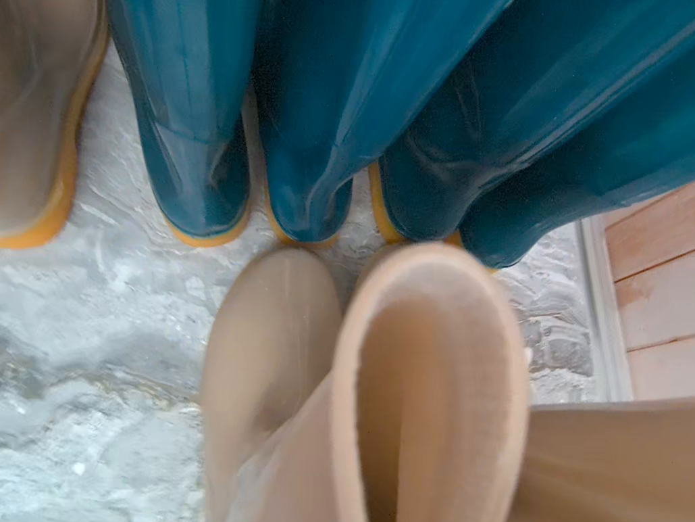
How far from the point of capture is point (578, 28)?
14.7 cm

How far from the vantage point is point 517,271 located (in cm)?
37.9

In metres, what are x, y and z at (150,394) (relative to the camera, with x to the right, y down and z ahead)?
(-0.124, 0.080, 0.291)

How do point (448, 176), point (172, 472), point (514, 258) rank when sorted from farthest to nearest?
1. point (514, 258)
2. point (172, 472)
3. point (448, 176)

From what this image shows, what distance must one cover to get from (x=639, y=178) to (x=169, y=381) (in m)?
0.285

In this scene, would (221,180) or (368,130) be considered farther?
(221,180)

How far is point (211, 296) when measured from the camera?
317 mm

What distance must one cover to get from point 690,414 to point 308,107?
180 mm

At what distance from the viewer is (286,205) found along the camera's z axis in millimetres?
289

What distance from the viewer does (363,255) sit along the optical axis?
0.352m

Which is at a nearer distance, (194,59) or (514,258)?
(194,59)

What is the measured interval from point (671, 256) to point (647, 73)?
0.312m

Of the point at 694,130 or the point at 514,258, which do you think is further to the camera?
the point at 514,258

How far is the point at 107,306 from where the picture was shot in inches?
11.92

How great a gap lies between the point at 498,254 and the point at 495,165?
0.109m

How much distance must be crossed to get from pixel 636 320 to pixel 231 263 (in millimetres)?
381

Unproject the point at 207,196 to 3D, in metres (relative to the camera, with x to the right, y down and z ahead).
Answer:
(-0.075, -0.031, 0.259)

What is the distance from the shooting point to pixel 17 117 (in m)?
0.255

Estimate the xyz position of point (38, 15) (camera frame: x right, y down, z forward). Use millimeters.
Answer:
(-179, -132, 299)

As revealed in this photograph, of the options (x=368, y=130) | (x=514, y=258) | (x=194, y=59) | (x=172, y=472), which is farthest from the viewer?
(x=514, y=258)

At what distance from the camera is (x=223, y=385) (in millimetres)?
276

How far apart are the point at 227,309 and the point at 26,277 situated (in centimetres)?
12.3

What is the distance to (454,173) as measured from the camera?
251 mm
